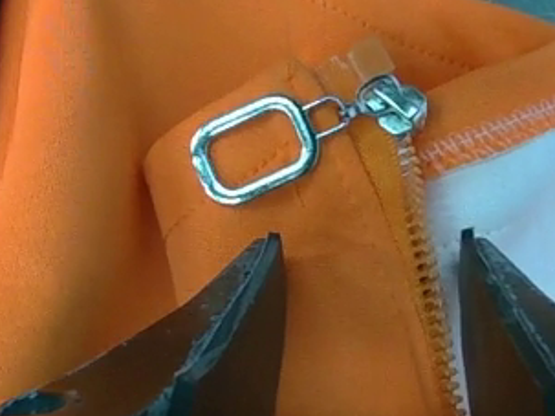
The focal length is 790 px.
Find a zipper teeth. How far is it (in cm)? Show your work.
Location: (424, 253)
Edge pixels: (402, 138), (455, 415)
Span in the image = √((455 − 402)² + (415 − 138)²) = 282 px
Actual span ≈ 5.3 cm
Depth = focal length × actual span ÷ span in the image = 790 × 5.3 ÷ 282 = 14.8 cm
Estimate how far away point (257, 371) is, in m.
0.111
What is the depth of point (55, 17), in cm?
14.6
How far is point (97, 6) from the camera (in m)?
0.152
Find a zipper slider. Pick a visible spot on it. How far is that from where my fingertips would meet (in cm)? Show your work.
Where the fingertips would meet: pixel (370, 253), depth ≈ 15.0 cm
Zipper slider: pixel (391, 101), depth ≈ 15.2 cm
Forward = object depth − fingertip depth = 15.2 − 15.0 = 0.2 cm
Right of the fingertips ≈ 0.4 cm
Down from the fingertips ≈ -2.9 cm
Total distance = √(forward² + right² + down²) = √(0.2² + 0.4² + (-2.9)²) = 2.9 cm
